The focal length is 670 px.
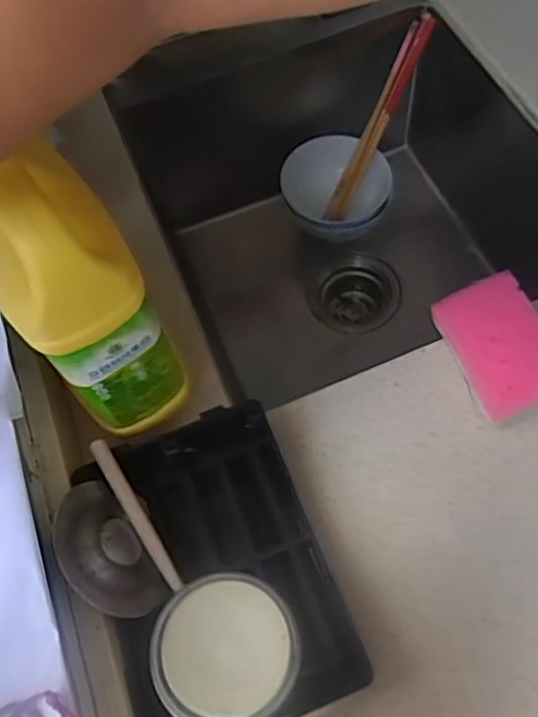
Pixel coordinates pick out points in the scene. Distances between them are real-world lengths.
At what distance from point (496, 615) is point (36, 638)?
0.267 meters

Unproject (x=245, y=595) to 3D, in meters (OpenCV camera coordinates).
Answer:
(-0.014, 0.142, 0.403)

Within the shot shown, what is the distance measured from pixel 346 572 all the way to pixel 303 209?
50.3 cm

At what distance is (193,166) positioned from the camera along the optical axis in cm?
79.2

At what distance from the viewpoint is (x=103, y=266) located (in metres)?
0.323

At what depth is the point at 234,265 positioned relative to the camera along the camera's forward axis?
83.2cm

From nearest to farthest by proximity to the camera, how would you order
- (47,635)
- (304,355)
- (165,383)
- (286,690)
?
1. (47,635)
2. (286,690)
3. (165,383)
4. (304,355)

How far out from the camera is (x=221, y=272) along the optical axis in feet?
2.722

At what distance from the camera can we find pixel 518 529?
1.419 ft

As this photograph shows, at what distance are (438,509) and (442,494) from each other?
0.036 ft

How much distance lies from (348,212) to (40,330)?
497 millimetres

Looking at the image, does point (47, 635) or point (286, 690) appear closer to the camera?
point (47, 635)

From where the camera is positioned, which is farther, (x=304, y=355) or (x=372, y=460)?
(x=304, y=355)

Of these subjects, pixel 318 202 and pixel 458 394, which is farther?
pixel 318 202

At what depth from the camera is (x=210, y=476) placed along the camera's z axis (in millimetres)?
462

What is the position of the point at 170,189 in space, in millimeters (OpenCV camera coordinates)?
(-119, -204, 802)

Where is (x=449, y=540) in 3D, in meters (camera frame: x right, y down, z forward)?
(0.118, 0.119, 0.436)

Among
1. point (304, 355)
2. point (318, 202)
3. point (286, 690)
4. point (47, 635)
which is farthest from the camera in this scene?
point (318, 202)

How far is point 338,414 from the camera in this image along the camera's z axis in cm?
48.2

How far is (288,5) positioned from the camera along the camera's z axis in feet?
0.722

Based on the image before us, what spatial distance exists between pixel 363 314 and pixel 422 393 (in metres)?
0.361

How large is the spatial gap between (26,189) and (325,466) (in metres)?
0.271

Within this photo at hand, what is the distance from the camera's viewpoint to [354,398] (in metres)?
0.486
